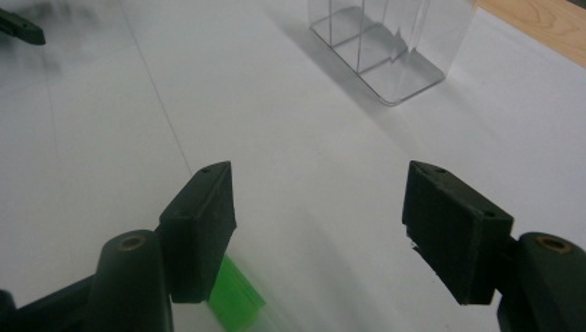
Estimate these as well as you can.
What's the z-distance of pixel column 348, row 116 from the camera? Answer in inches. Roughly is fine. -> It's about 9 inches away.
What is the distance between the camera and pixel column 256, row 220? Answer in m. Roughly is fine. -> Pixel column 256, row 220 sits about 0.20 metres away.
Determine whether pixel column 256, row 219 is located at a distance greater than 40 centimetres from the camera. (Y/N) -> N
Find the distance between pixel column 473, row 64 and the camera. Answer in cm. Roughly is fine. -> 25 centimetres, roughly.
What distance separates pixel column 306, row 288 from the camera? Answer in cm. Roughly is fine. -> 17 centimetres or so.
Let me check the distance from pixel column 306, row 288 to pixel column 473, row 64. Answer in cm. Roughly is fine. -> approx 22 centimetres
